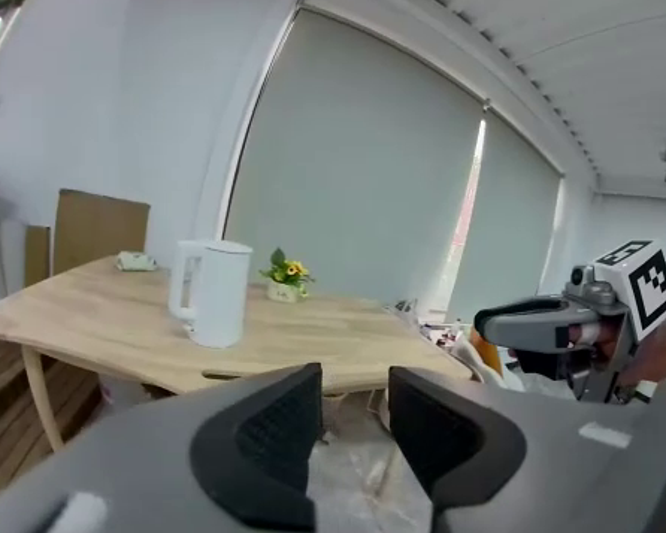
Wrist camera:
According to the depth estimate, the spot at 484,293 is 1.9 metres from the camera.
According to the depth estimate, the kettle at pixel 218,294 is 0.5 metres from the camera.
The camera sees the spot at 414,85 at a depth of 1.3 metres.
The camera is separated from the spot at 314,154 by 1.3 metres.
